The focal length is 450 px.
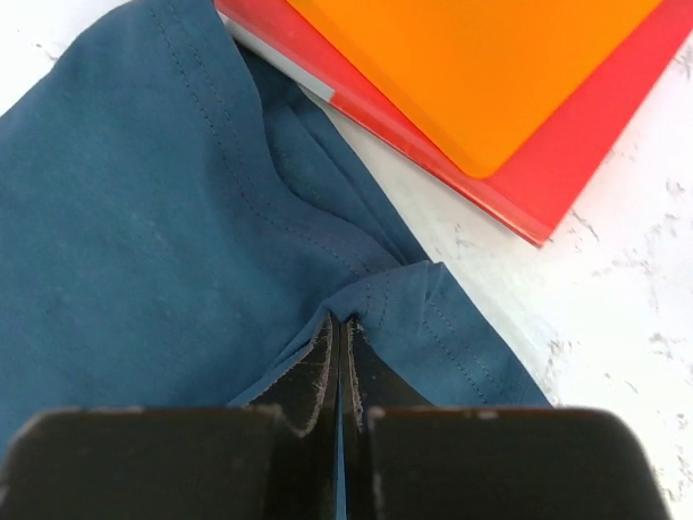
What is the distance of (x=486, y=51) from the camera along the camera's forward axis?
14.3cm

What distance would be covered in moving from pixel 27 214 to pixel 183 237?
60 mm

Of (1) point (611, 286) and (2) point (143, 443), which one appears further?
(1) point (611, 286)

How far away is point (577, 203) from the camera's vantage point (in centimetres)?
16.5

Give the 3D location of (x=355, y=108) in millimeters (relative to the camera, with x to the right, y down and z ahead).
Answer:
(3, -49, 145)

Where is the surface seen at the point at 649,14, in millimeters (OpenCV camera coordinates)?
(97, -79, 142)

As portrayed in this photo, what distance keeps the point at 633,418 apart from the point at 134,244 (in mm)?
202

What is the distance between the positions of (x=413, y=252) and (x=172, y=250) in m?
0.09

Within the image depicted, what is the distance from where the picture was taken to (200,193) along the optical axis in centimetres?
15.7

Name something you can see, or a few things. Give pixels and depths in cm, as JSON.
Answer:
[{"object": "red folder", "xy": [576, 162], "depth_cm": 14.5}]

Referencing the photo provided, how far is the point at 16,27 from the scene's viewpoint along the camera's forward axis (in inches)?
6.40

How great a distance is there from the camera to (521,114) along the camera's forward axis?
14.3cm

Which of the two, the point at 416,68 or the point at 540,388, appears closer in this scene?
the point at 416,68

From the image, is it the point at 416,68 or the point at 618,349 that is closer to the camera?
the point at 416,68

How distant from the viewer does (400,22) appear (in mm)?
143

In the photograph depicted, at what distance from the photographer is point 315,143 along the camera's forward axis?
0.16 m

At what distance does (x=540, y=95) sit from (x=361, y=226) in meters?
0.07

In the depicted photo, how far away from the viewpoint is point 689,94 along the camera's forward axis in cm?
16.2
